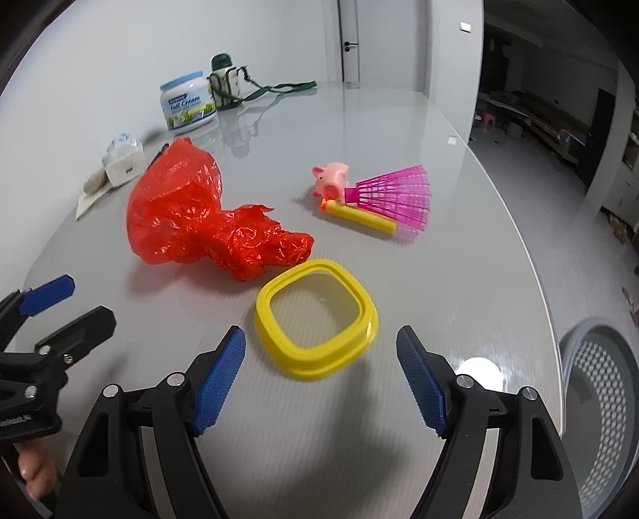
please estimate depth for pixel (212, 361)
Give it in metres. 0.08
Of pixel (503, 419) and pixel (417, 266), which one is farther from the camera? pixel (417, 266)
quick q: pixel (345, 428) farther from cam than pixel (262, 134)? Return a boolean. False
